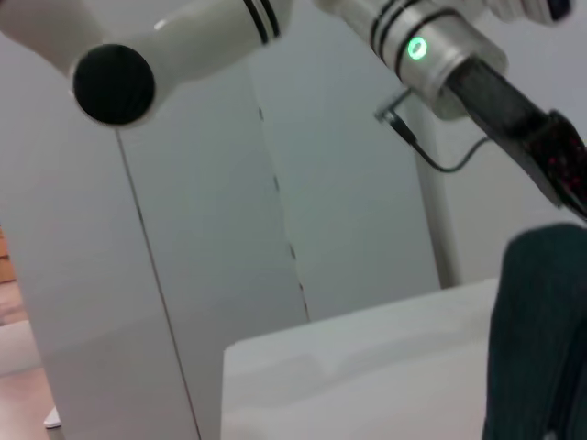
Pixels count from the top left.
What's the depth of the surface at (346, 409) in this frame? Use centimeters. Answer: 52.1cm.
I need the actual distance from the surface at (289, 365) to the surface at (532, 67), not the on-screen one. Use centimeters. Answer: 63.1cm.
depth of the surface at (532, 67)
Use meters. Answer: 0.912m.
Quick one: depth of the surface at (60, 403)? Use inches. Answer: 65.1in.
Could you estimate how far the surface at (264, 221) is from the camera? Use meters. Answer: 1.647m.
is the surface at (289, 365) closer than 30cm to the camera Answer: No.
